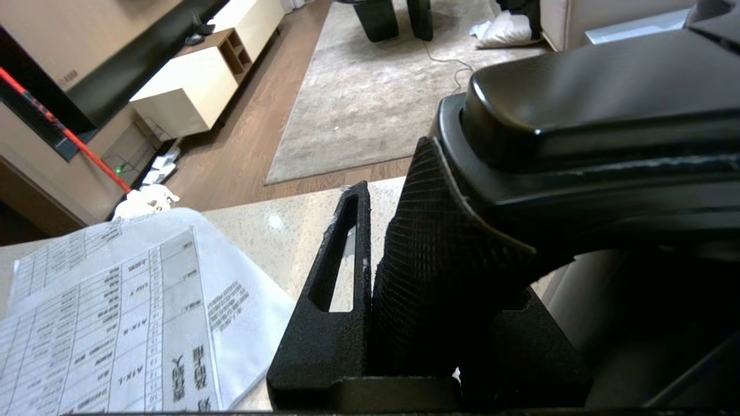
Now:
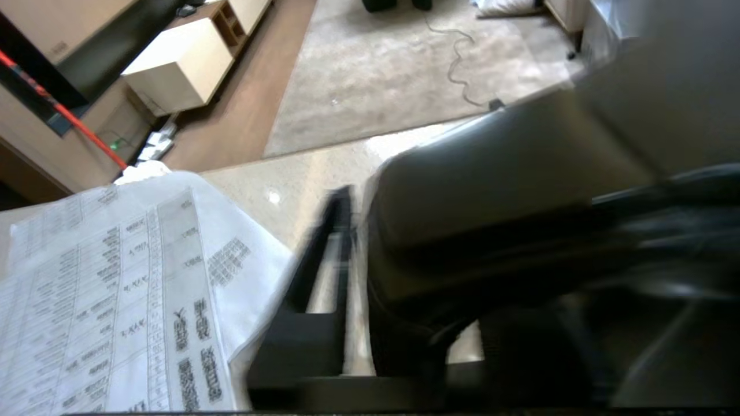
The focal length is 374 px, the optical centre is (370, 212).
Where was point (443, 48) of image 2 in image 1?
[443, 77]
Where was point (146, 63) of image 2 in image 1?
[153, 90]
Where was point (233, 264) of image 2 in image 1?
[233, 310]
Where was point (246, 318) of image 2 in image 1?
[244, 366]
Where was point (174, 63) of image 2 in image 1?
[181, 90]
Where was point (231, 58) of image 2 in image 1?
[236, 84]
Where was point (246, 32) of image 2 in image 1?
[252, 60]
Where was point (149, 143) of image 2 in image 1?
[153, 167]
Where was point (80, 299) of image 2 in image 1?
[79, 342]
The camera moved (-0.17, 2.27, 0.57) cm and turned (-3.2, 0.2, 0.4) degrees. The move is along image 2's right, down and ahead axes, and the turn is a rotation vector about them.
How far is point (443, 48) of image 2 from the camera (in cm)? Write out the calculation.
Match in image 1: (443, 77)
Lens distortion: small
With the camera's turn undone = (443, 77) rotated by (3.2, -0.2, -0.4) degrees = (442, 52)
Parallax in y = 52 - 48 = 4 px, too small to triangulate
Depth ≈ 201.5 cm
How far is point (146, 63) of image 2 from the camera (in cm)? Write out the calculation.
Match in image 1: (153, 90)
Lens distortion: small
With the camera's turn undone = (153, 90) rotated by (3.2, -0.2, -0.4) degrees = (146, 68)
Parallax in y = 68 - 63 = 5 px, too small to triangulate
Depth ≈ 211.4 cm
